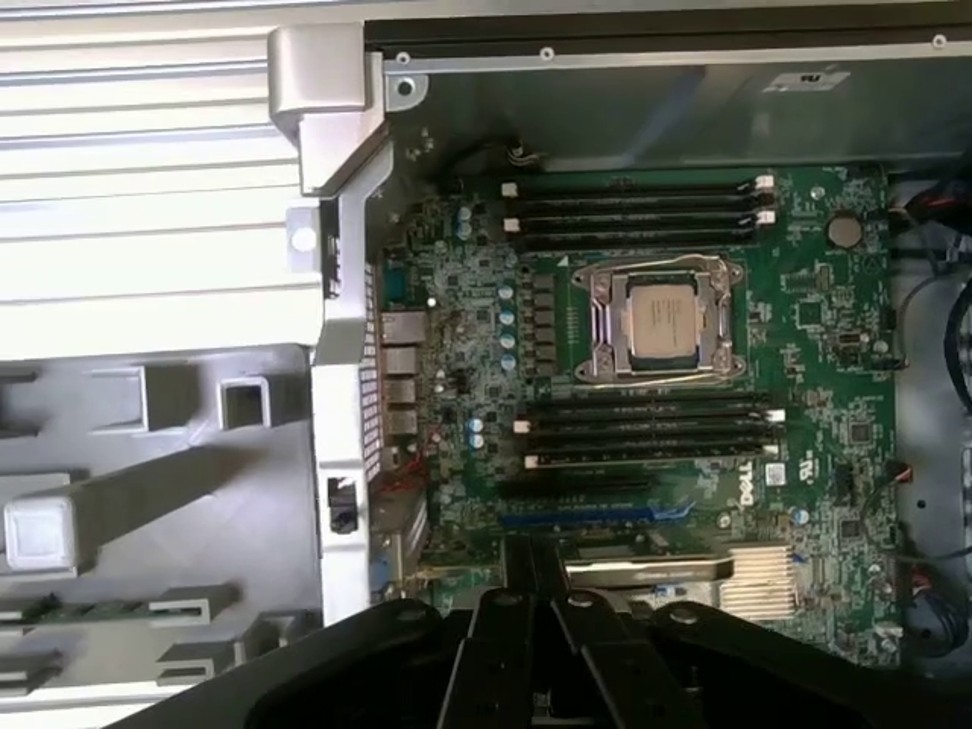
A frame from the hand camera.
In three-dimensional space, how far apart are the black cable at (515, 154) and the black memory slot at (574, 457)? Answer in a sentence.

The black cable at (515, 154) and the black memory slot at (574, 457) sit about 0.174 meters from each other.

